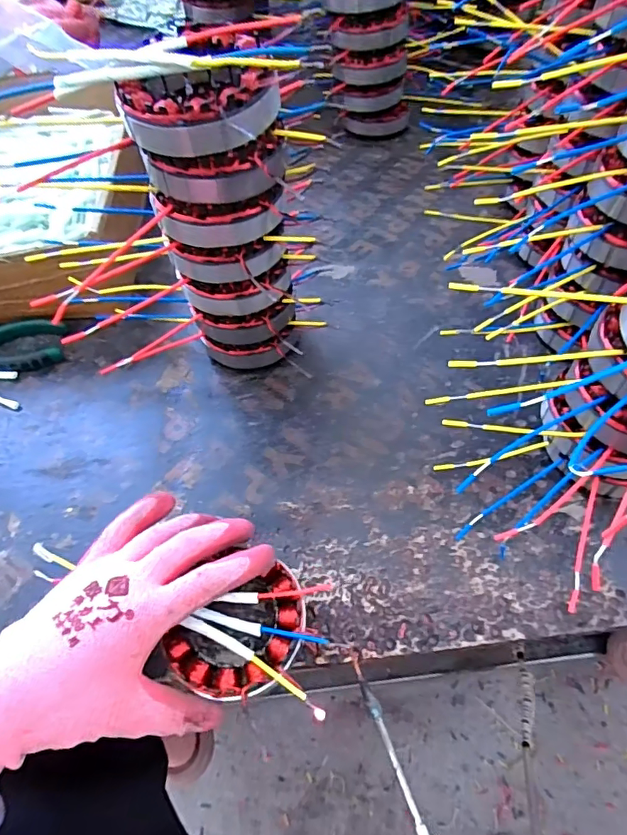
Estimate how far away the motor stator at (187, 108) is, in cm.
27.1
